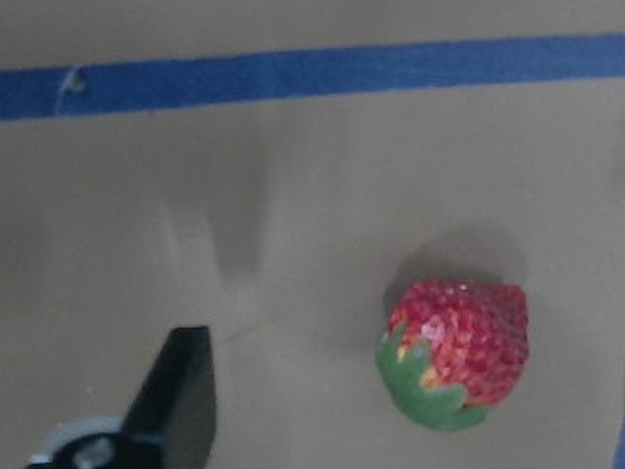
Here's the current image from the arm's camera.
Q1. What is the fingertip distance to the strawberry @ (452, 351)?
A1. Around 0.7 cm, I'd say.

